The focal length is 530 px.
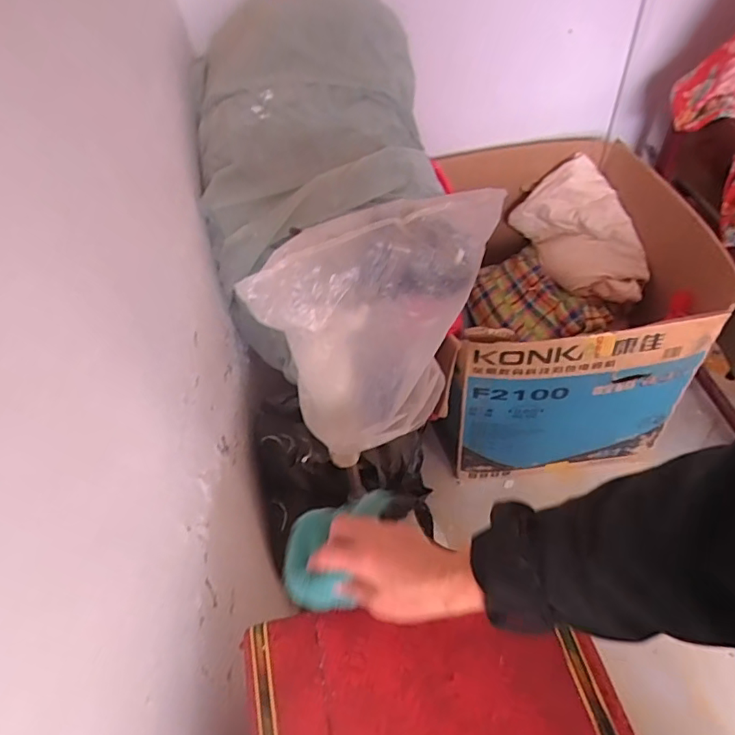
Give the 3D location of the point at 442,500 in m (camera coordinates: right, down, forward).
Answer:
(0.196, 0.349, 1.385)

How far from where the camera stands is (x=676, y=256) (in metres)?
1.226

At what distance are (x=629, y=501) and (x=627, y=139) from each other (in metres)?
1.342

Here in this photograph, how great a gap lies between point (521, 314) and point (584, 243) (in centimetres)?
24.9

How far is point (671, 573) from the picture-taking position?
357 mm

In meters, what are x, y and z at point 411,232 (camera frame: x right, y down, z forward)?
(0.042, -0.129, 0.505)

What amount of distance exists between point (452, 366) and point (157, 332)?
582 mm

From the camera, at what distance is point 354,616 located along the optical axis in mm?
535

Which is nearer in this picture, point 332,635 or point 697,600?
point 697,600

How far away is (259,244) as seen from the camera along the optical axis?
3.045ft

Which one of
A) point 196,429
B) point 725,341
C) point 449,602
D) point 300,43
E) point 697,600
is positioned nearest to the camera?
point 697,600

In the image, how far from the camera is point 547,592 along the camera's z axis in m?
0.399

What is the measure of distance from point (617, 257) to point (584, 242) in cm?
9.4

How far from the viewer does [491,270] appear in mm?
1583

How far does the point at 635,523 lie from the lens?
0.367 m

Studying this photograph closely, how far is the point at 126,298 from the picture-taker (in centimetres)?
72.4

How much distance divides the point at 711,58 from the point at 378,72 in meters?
0.725

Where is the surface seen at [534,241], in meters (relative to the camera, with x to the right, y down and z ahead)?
(0.503, -0.381, 1.595)

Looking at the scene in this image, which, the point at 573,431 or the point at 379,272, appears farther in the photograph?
the point at 573,431

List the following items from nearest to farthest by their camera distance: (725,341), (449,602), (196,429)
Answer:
(449,602), (196,429), (725,341)

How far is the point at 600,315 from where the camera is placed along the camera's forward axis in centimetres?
137.4

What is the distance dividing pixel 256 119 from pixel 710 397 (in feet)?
4.242

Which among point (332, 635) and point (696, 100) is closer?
point (332, 635)
